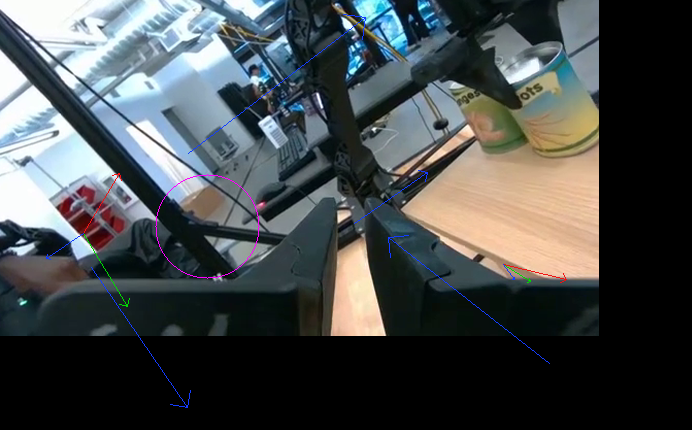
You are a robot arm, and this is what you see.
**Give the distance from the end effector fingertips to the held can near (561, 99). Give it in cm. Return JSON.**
{"estimate_cm": 30.9}

